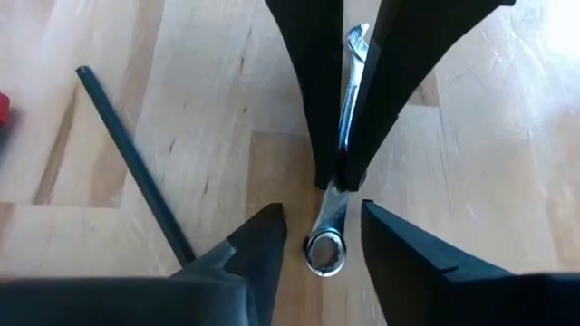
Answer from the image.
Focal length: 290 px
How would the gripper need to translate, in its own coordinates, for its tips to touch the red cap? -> The move that takes the tool tip to the red cap, in its own frame, is 10.5 centimeters left, 3.9 centimeters up and 0.1 centimeters back.
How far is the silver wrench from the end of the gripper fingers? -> The silver wrench lies roughly 1.4 centimeters from the fingertips.
